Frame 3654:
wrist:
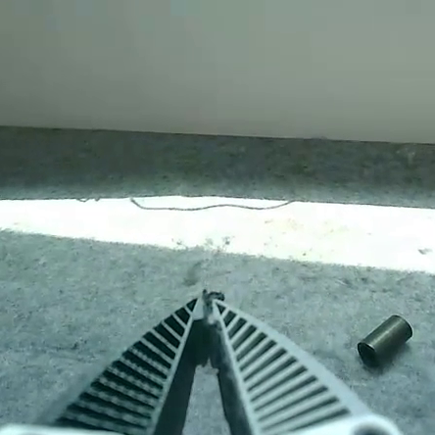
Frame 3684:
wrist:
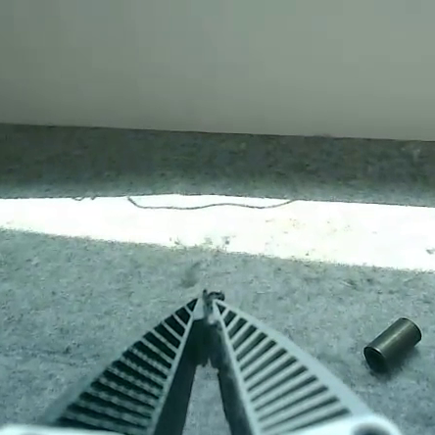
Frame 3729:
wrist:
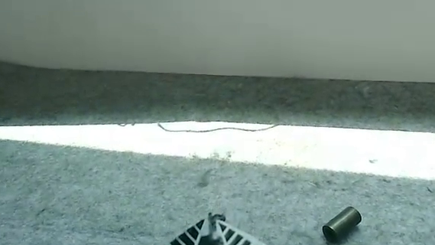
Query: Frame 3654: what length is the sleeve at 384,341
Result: 3.9 centimetres
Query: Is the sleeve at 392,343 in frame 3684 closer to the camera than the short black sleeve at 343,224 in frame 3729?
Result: yes
